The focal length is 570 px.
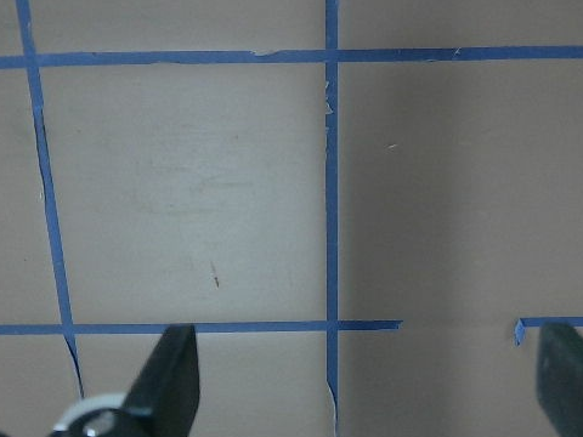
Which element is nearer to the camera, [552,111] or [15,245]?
[552,111]

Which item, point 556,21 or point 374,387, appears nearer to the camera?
point 556,21

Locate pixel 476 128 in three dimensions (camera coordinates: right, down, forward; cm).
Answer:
(15.1, -7.4, 45.5)

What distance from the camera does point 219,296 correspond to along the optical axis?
1.668 ft

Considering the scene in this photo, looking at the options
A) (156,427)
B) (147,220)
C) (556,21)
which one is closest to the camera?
(156,427)

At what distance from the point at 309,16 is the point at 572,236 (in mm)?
290

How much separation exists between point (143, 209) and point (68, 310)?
0.396ft

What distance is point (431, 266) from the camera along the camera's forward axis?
0.492 meters

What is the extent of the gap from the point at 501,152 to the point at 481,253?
0.090m

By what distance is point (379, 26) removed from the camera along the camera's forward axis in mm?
435

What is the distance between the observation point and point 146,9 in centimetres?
44.0

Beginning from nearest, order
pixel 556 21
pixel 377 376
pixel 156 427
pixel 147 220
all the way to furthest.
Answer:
pixel 156 427 → pixel 556 21 → pixel 147 220 → pixel 377 376

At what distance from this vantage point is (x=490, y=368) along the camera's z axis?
0.520 m

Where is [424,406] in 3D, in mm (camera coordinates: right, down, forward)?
(125, 177, 534)

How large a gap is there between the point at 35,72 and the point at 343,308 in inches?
12.62

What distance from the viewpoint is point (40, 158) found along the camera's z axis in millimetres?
480

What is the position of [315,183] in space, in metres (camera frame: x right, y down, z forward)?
(0.020, -0.029, 0.474)

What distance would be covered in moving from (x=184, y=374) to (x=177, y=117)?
35.5 centimetres

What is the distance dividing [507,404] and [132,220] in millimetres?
382

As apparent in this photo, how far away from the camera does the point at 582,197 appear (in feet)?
1.536

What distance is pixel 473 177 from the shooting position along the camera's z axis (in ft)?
1.534

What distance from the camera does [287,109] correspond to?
456 millimetres

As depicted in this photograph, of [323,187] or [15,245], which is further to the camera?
[15,245]
